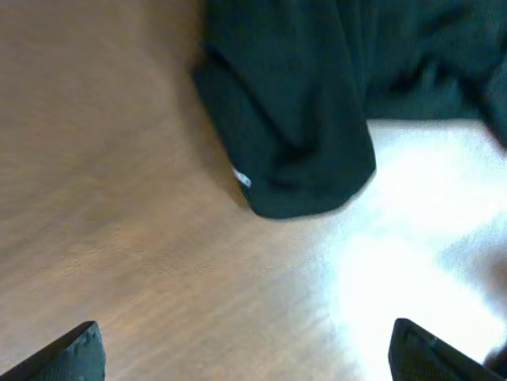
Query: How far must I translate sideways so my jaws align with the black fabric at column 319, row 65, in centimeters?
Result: It comes to 4.6 cm to the right.
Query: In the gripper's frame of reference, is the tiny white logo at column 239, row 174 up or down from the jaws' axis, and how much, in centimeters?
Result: You'd move 2.1 cm down.
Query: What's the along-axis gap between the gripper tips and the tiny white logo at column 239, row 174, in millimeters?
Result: That'd be 171 mm.
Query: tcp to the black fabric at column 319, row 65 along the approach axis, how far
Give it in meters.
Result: The black fabric at column 319, row 65: 0.193 m.
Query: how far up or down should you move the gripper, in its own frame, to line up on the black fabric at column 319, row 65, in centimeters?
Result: Move the gripper 4.8 cm up.
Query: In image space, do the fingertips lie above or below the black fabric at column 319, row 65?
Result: The fingertips appear below the black fabric at column 319, row 65 in the photo.
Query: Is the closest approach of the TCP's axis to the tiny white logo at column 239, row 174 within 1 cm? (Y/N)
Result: N
